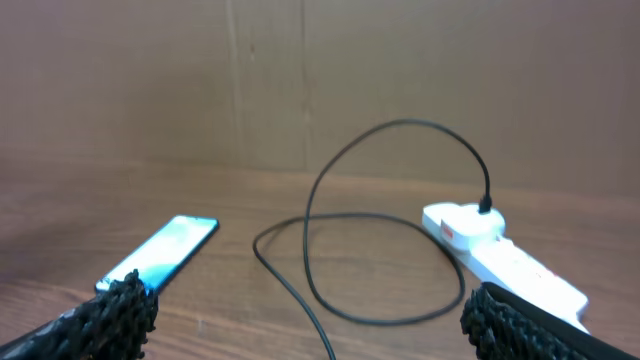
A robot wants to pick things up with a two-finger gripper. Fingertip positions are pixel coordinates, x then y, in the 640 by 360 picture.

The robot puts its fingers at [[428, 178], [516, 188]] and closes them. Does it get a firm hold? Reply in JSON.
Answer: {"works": false, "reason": "slips"}

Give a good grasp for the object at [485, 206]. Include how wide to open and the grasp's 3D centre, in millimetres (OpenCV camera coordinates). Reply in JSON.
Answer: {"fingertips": [[448, 176], [495, 168]], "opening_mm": 67, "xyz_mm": [182, -7, 379]}

